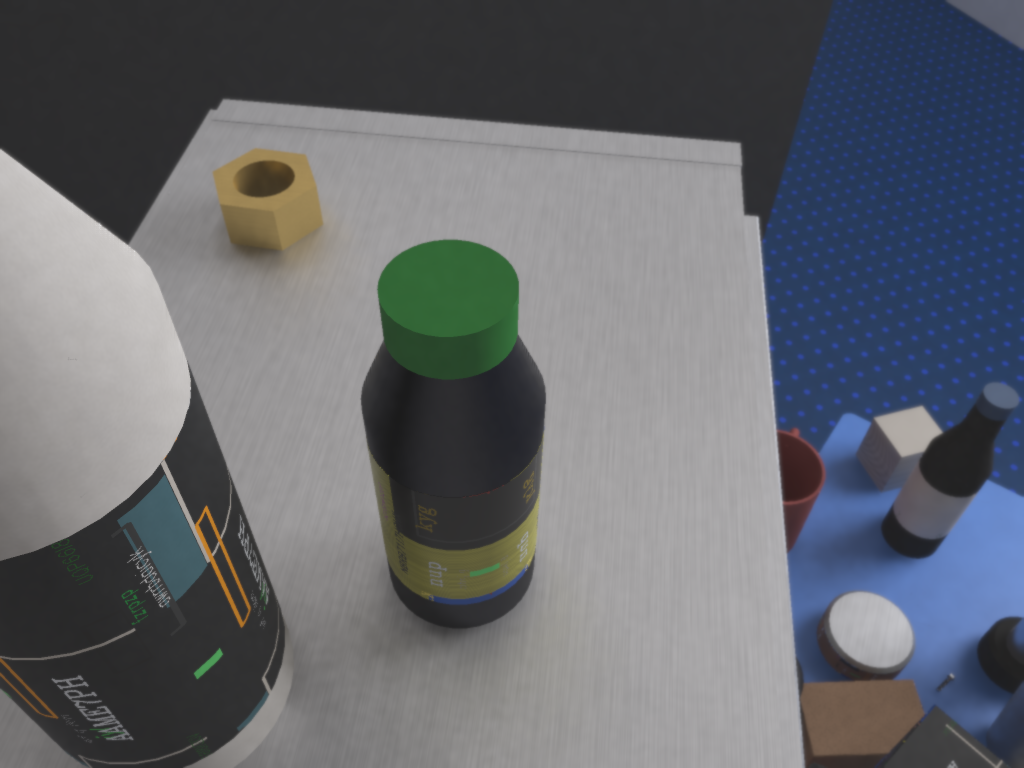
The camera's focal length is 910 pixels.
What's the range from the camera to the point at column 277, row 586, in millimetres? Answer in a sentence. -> The z-distance from the camera to the point at column 277, row 586 is 273 mm.
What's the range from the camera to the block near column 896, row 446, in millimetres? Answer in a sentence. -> The z-distance from the camera to the block near column 896, row 446 is 967 mm.
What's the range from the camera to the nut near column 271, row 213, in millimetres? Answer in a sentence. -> The z-distance from the camera to the nut near column 271, row 213 is 358 mm.
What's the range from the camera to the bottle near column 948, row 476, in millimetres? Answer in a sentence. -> The z-distance from the camera to the bottle near column 948, row 476 is 854 mm.
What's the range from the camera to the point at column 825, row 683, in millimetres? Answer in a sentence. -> The z-distance from the camera to the point at column 825, row 683 is 783 mm.
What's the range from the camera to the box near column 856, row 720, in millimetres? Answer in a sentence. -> The z-distance from the camera to the box near column 856, row 720 is 762 mm.
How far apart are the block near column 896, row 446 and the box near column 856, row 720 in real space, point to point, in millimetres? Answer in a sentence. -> The box near column 856, row 720 lies at a distance from the block near column 896, row 446 of about 320 mm.
